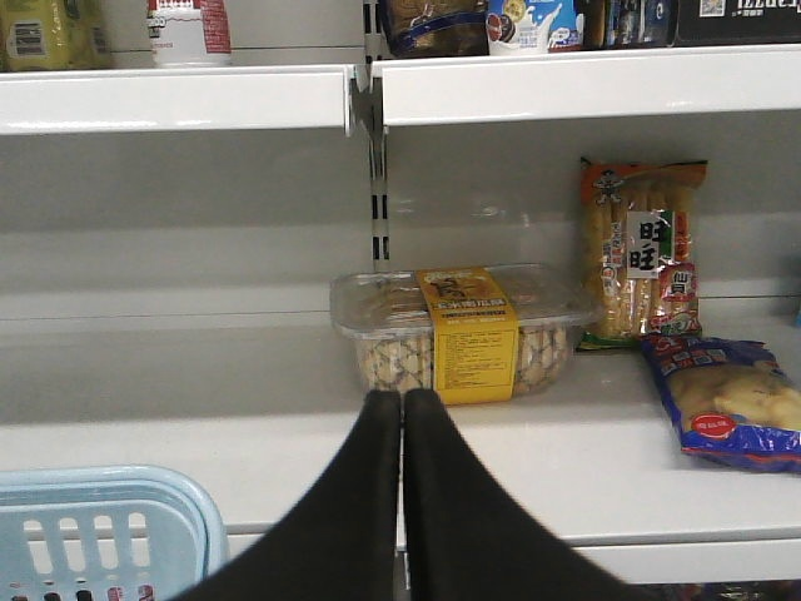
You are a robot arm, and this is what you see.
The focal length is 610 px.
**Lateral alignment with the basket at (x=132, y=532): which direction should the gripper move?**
Left

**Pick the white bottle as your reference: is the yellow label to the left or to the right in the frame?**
Right

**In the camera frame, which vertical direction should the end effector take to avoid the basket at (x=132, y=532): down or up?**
Up

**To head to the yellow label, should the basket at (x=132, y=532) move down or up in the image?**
Up

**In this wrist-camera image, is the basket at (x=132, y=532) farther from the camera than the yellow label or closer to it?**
Closer

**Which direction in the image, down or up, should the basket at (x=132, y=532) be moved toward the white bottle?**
Up

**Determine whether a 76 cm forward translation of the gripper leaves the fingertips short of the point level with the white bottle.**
No

